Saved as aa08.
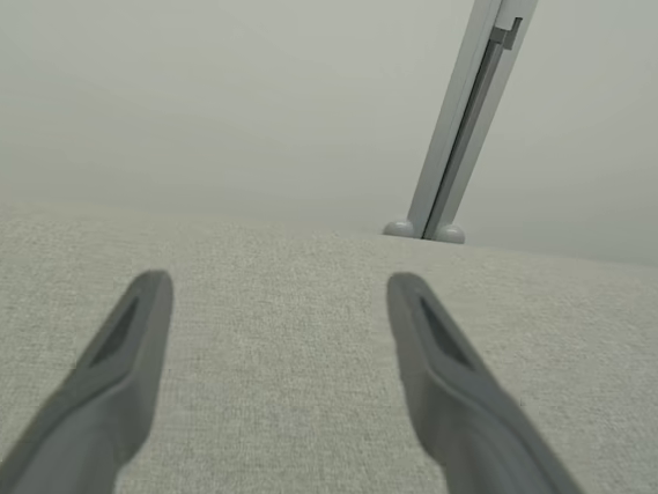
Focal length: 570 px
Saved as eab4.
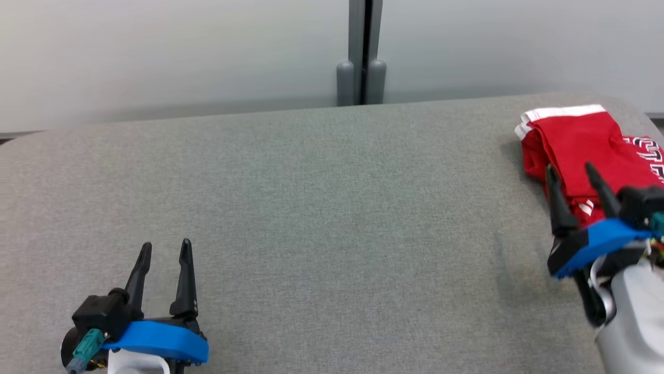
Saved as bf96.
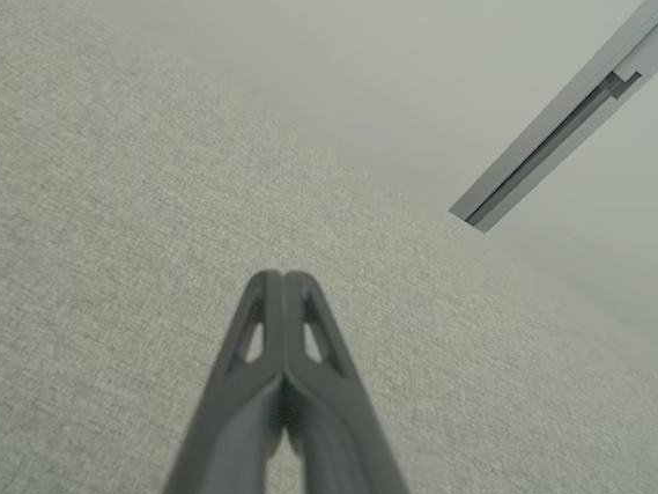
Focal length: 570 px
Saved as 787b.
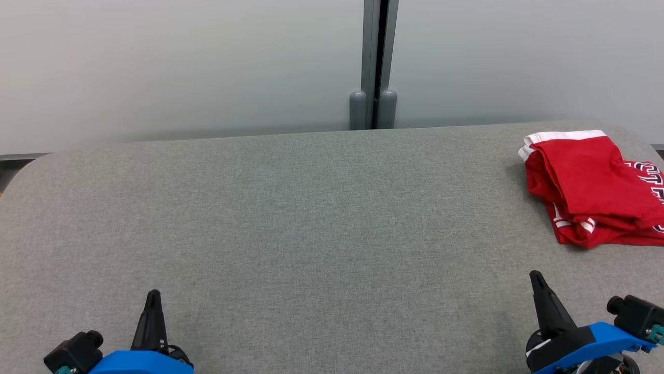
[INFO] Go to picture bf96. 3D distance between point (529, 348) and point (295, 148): 7.5 inches
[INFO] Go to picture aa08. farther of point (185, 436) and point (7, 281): Point (7, 281)
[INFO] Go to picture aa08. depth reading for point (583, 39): 25.8 inches
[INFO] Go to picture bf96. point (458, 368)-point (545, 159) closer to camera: Point (458, 368)
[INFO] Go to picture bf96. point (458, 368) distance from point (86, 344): 7.0 inches
